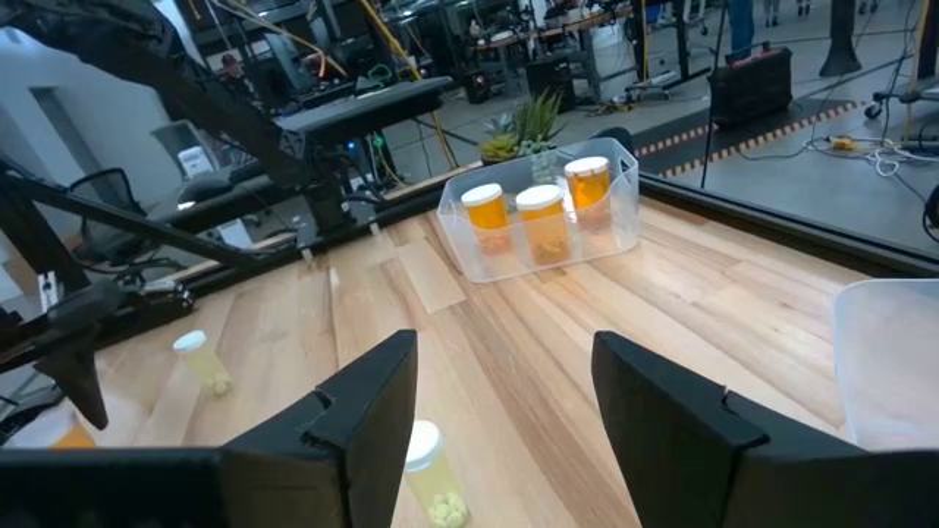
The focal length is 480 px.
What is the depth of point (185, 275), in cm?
74.8
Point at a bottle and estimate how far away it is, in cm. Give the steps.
Pixel: (429, 474)
Opposite edges: (408, 485), (451, 469)
Span in the image = √((451 − 408)² + (485 − 469)²) = 46 px
Physical span ≈ 2.3 cm
Distance = focal length × physical span / span in the image = 480 × 2.3 / 46 = 24.0 cm
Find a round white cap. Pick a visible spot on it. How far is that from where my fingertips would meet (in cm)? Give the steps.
Where the fingertips would meet: at (512, 346), depth ≈ 10.9 cm
Round white cap: at (539, 197), depth ≈ 46.6 cm
Ahead = object depth − fingertip depth = 46.6 − 10.9 = 35.7 cm
Right of the fingertips ≈ 6.1 cm
Down from the fingertips ≈ -8.6 cm
Total distance = √(ahead² + right² + down²) = √(35.7² + 6.1² + (-8.6)²) = 37.2 cm
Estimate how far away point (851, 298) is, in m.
0.21
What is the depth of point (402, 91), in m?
1.19
